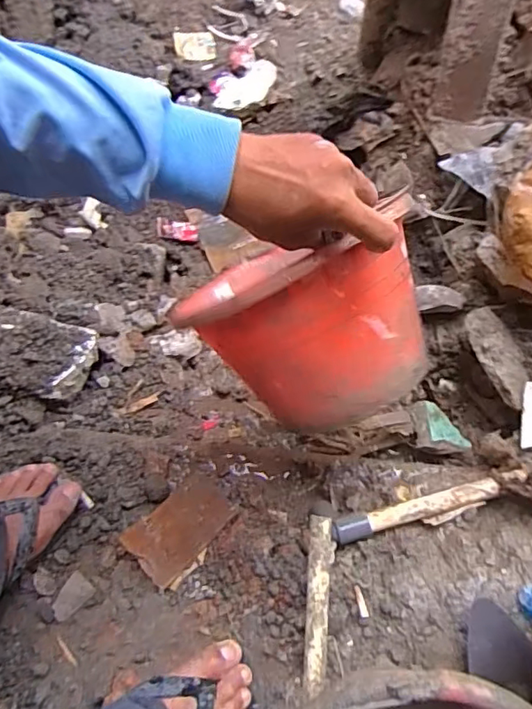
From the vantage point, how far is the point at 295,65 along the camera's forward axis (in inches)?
51.81

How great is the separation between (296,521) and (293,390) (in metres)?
0.234

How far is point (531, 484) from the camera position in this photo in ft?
1.902

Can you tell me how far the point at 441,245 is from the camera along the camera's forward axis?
2.810ft

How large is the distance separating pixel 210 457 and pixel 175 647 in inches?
8.42

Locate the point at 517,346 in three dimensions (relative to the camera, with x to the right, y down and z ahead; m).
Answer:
(0.321, -0.010, 0.694)

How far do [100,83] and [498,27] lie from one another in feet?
1.456

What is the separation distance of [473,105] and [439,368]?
341 mm

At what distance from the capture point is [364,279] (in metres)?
0.442

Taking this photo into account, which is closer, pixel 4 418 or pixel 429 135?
pixel 4 418

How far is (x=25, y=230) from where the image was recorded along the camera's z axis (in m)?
0.921

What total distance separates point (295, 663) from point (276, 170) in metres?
0.475

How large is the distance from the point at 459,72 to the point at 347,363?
37.6 centimetres

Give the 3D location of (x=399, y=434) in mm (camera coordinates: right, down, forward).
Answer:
(180, 108, 732)

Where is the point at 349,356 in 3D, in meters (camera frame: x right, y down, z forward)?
(0.070, 0.002, 0.453)

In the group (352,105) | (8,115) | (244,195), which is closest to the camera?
(8,115)

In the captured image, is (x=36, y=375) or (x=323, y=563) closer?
(x=323, y=563)

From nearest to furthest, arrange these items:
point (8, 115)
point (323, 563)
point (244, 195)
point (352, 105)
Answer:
point (8, 115) < point (244, 195) < point (323, 563) < point (352, 105)

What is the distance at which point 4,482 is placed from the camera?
62.1 centimetres

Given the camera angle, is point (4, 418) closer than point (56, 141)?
No

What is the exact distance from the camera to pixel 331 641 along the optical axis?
1.819 feet

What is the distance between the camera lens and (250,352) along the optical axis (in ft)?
1.516

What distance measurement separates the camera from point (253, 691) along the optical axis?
0.540 meters
